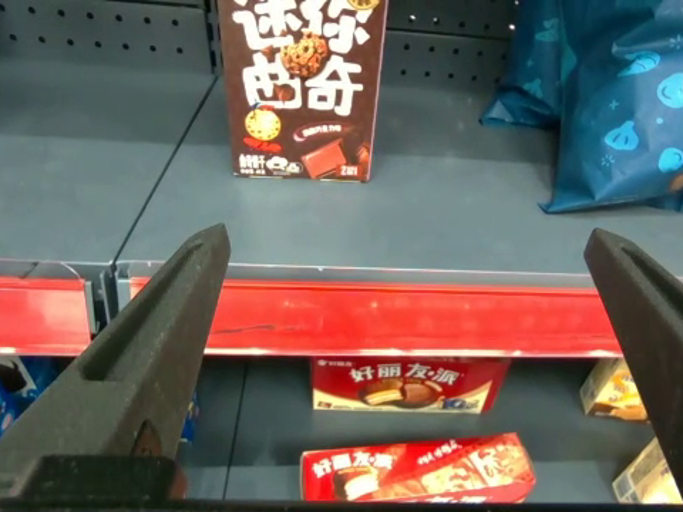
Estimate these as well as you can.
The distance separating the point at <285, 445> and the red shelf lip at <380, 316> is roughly 44.8 centimeters.
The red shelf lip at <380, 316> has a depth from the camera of 24.9 centimeters.
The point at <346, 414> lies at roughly 65.9 centimeters from the camera.
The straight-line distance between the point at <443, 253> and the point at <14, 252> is 22.4 centimeters.
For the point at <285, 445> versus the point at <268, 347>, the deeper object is the point at <285, 445>.
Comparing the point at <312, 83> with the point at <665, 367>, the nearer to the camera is the point at <665, 367>.
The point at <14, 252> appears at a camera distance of 24.4 centimeters.
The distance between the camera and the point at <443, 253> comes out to 26.6 centimeters.
